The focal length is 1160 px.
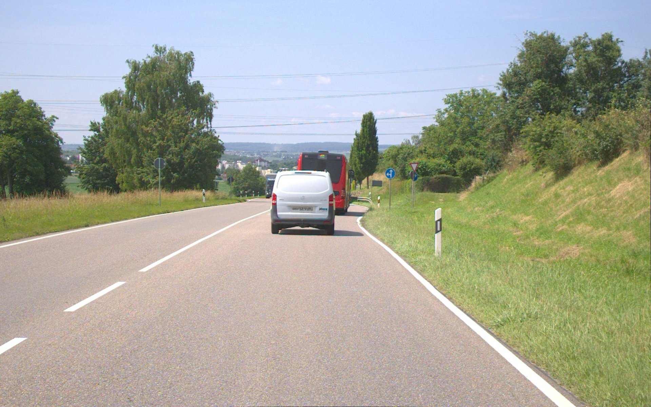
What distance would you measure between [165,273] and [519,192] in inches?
1126

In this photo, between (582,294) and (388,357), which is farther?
(582,294)

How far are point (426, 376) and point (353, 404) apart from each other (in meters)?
1.35

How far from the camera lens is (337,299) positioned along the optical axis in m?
15.0

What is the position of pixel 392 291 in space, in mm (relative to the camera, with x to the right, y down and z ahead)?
(961, 1281, 16226)

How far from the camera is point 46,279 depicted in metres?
17.0

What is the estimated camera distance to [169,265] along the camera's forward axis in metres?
20.1

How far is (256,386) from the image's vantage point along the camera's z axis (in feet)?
28.0

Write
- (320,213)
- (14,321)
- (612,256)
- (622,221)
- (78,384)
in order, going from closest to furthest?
(78,384) → (14,321) → (612,256) → (622,221) → (320,213)

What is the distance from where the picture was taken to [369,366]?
9.52 metres

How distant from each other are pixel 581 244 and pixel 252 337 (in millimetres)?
17361

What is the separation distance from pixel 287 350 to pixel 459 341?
1819 millimetres

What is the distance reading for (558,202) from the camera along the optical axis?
35949mm

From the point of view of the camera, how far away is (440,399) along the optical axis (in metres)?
8.16

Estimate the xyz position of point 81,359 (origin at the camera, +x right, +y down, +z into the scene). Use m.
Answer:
(-2.01, 1.32, 9.68)

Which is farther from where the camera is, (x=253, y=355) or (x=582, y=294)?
(x=582, y=294)

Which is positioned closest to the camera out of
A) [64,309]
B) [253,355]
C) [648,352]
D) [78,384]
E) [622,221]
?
[78,384]

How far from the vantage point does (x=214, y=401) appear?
797cm

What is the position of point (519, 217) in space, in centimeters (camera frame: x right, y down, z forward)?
(634, 60, 3748)

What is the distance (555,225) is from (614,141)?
506 cm

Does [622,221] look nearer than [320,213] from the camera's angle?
Yes

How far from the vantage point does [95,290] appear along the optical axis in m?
15.5

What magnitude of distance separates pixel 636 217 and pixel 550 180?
51.7 feet
